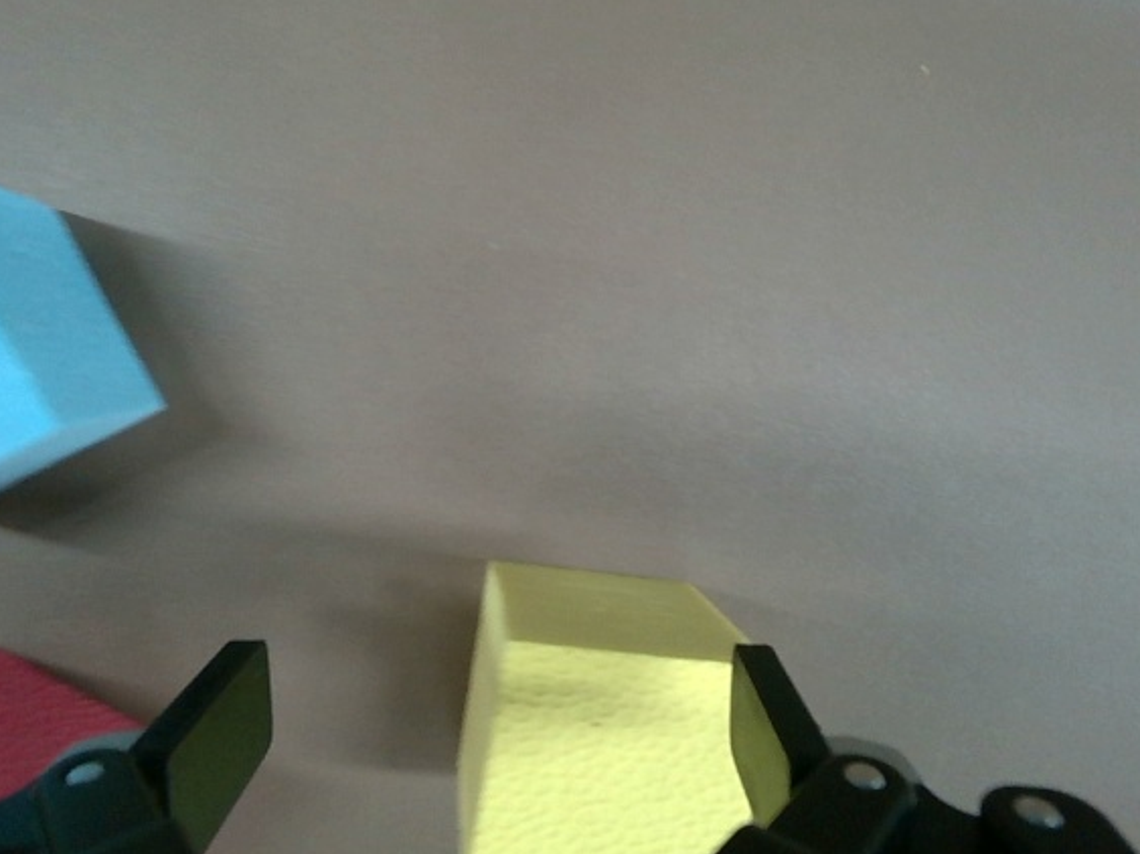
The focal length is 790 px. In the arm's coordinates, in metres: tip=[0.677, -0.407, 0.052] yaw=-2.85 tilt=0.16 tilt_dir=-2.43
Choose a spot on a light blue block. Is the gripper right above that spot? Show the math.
Light blue block: pixel (19, 369)
Going straight down, the gripper lands at: (499, 689)
Error right in the picture: about -0.090 m
Error up in the picture: about 0.069 m
Picture right, in the arm's axes = (cos(yaw), sin(yaw)) = (cos(-2.85), sin(-2.85)) = (-0.958, -0.287)
Picture up, in the arm's axes = (-sin(yaw), cos(yaw)) = (0.287, -0.958)
Move = error right * picture right + error up * picture up = -0.090 * (-0.958, -0.287) + 0.069 * (0.287, -0.958) = (0.106, -0.040) m
Goal = tip + move = (0.677, -0.407) + (0.106, -0.040) = (0.783, -0.447) m
Length of the move = sqrt(0.106^2 + (-0.040)^2) = 0.113 m
Lined up (within 0.02 m)? 0.113 >= 0.02, so no
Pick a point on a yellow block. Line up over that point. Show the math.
Yellow block: pixel (594, 767)
Going straight down, the gripper lands at: (499, 689)
Error right in the picture: about 0.018 m
Error up in the picture: about -0.016 m
Picture right, in the arm's axes = (cos(yaw), sin(yaw)) = (cos(-2.85), sin(-2.85)) = (-0.958, -0.287)
Picture up, in the arm's axes = (-sin(yaw), cos(yaw)) = (0.287, -0.958)
Move = error right * picture right + error up * picture up = 0.018 * (-0.958, -0.287) + (-0.016) * (0.287, -0.958) = (-0.022, 0.010) m
Goal = tip + move = (0.677, -0.407) + (-0.022, 0.010) = (0.655, -0.397) m
Length of the move = sqrt((-0.022)^2 + 0.010^2) = 0.024 m
Lined up before moving (within 0.02 m)? 0.024 >= 0.02, so no
